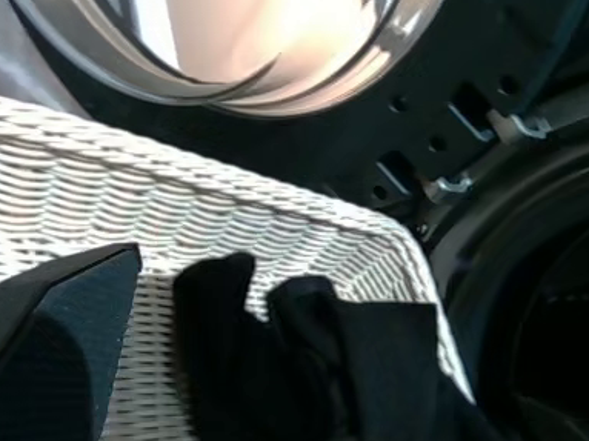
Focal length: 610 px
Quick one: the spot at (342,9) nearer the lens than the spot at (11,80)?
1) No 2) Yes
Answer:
2) Yes
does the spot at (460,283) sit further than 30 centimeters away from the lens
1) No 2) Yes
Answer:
2) Yes
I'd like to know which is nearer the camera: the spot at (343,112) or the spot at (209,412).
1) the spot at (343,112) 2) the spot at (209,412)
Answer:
2) the spot at (209,412)
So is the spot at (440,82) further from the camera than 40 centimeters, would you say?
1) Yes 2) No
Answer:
2) No
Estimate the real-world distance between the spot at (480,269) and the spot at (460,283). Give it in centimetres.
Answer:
1.8 centimeters.
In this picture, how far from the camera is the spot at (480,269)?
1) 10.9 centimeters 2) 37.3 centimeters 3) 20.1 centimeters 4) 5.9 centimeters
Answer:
2) 37.3 centimeters
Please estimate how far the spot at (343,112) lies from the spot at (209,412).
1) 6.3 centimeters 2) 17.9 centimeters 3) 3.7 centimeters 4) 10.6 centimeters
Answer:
2) 17.9 centimeters
